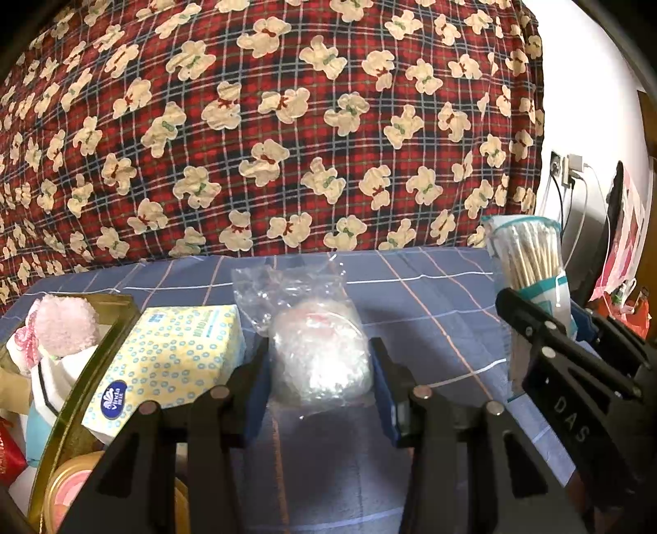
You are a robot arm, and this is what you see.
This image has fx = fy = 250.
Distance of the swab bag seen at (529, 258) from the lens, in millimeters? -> 111mm.
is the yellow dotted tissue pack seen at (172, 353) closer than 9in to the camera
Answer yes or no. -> Yes.
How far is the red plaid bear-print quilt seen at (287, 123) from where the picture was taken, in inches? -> 12.2in.
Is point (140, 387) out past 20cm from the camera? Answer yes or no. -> No.
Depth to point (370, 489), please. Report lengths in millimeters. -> 114mm.
